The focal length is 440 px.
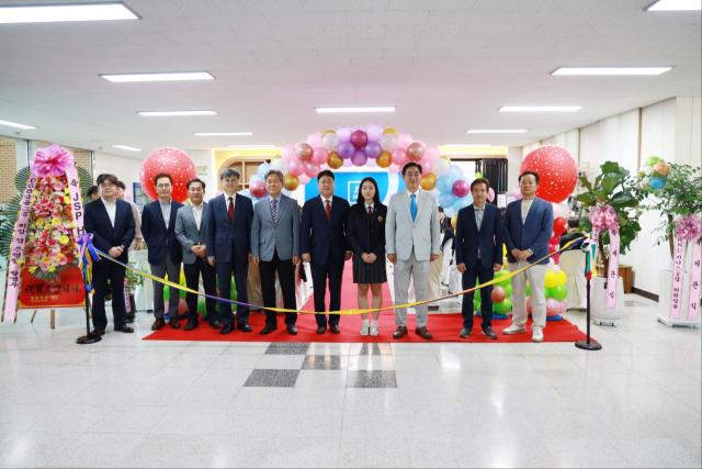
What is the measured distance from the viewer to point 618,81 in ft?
17.9

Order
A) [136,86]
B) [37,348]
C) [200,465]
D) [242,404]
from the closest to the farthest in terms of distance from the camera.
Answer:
[200,465] → [242,404] → [37,348] → [136,86]

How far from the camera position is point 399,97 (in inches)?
249

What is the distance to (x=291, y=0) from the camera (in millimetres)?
3295

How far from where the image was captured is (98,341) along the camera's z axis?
13.8ft

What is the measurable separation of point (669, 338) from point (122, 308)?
5.48m

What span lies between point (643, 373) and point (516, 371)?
947 mm

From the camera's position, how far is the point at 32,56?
454 centimetres

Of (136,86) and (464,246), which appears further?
(136,86)

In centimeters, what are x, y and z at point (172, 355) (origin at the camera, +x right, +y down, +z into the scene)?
(-153, 104, 381)

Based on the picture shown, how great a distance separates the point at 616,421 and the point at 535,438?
59cm

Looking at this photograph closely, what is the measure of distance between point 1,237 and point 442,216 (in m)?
5.10

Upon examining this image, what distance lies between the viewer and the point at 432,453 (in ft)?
7.43

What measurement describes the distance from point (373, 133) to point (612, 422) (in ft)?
12.4

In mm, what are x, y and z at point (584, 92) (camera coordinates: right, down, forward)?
(3200, -1943, 6078)

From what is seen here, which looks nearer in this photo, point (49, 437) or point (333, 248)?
point (49, 437)

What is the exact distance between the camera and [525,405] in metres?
2.80

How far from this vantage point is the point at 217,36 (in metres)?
4.02

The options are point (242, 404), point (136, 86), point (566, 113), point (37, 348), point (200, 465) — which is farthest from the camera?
point (566, 113)

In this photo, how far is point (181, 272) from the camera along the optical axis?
5168mm

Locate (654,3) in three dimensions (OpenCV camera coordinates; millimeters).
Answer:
(2256, -1713, 3293)

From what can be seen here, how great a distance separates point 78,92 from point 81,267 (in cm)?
324
